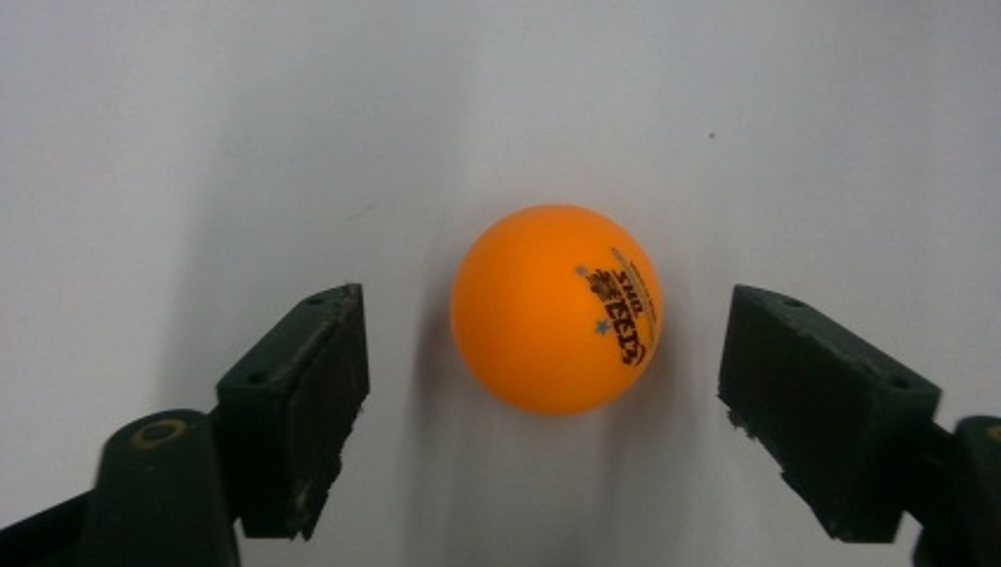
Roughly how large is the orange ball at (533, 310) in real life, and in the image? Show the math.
Actual size: about 3.7 cm
Edges: (452, 310), (662, 310)
Apparent size = 662 - 452 = 210 px
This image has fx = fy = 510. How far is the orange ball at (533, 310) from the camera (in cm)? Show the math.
Depth = focal length * actual size / apparent size = 510 * 3.7 / 210 = 9.0 cm
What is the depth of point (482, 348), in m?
0.088
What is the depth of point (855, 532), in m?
0.066
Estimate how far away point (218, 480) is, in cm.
5.4
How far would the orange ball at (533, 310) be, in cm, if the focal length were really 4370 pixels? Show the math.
Depth = focal length * actual size / apparent size = 4370 * 3.7 / 210 = 77.0 cm
